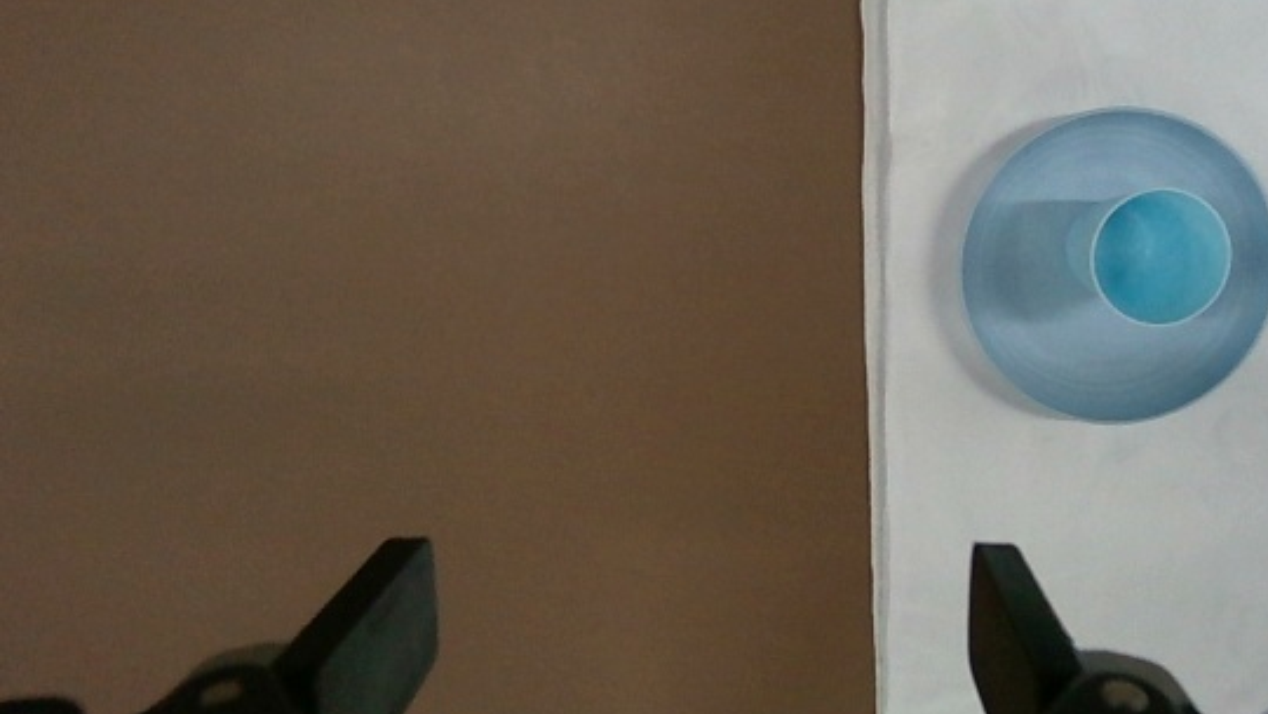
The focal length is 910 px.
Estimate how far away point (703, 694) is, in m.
0.630
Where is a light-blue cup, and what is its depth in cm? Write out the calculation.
Position in the image: (1151, 252)
Endpoints: (1149, 191), (1149, 322)
Size in pixels = 322 - 191 = 131 px
Physical size ≈ 7.5 cm
Distance = focal length × physical size / size in pixels = 910 × 7.5 / 131 = 52.1 cm
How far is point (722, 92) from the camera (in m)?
0.584
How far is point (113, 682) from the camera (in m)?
0.644
